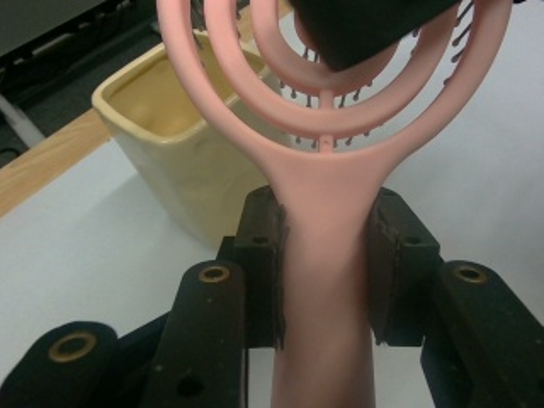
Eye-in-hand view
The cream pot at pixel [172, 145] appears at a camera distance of 172 mm.
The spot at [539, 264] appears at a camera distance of 216 mm.
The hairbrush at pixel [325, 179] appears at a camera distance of 88 mm.
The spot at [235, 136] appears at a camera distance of 87 mm.
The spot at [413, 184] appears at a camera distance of 266 mm.
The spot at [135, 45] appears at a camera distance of 1753 mm.
